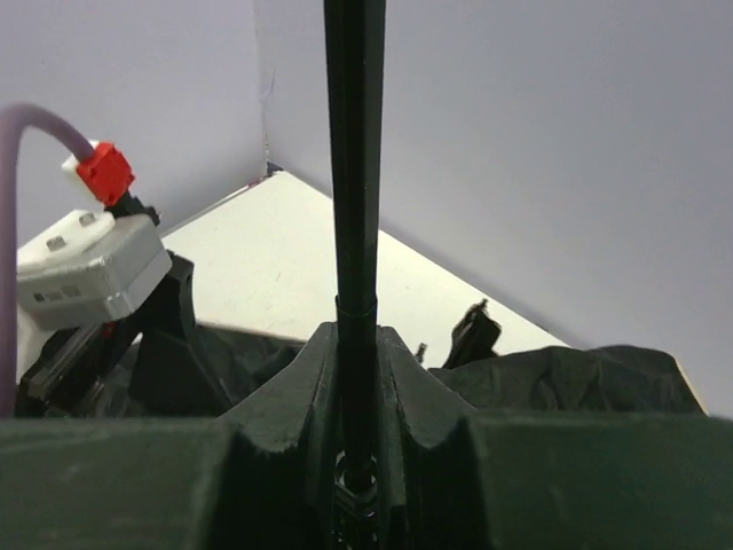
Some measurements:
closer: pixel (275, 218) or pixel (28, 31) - pixel (28, 31)
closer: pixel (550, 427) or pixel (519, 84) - pixel (550, 427)
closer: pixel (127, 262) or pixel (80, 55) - pixel (127, 262)
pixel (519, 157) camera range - 23.7 inches
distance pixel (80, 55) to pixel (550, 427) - 28.7 inches
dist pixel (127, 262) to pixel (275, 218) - 26.3 inches
